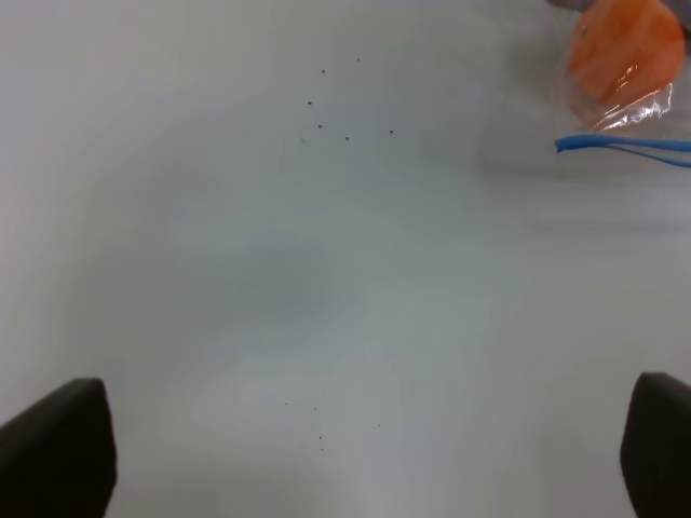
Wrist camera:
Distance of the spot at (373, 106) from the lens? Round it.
Approximately 20 in
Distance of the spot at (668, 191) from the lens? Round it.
Approximately 17 in
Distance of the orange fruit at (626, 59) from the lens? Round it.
Approximately 19 in
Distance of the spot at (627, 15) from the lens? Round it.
Approximately 19 in
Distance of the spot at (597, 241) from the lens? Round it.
Approximately 17 in
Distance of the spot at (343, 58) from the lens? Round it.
Approximately 21 in
